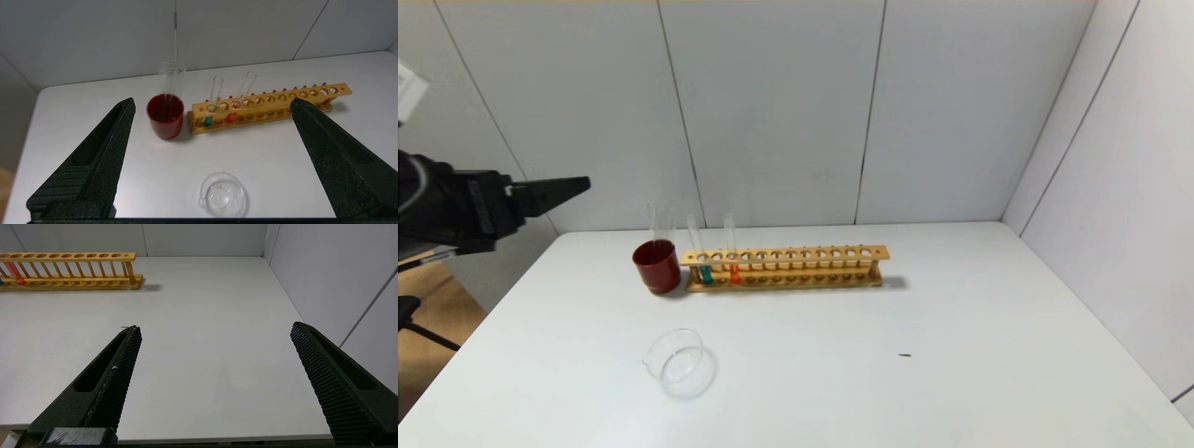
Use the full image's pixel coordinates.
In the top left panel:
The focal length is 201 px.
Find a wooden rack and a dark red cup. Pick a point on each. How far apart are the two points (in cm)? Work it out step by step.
Wooden rack: at (273, 103), depth ≈ 47.9 cm
Dark red cup: at (164, 115), depth ≈ 50.6 cm
Difference across the image ≈ 26.7 cm
Depth difference = 50.6 - 47.9 = 2.7 cm
Straight-line distance = sqrt(difference across the image^2 + depth difference^2) = sqrt(26.7^2 + 2.7^2) = 26.8 cm
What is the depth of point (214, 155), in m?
0.49
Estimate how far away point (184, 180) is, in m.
0.45
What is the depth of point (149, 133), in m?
0.52
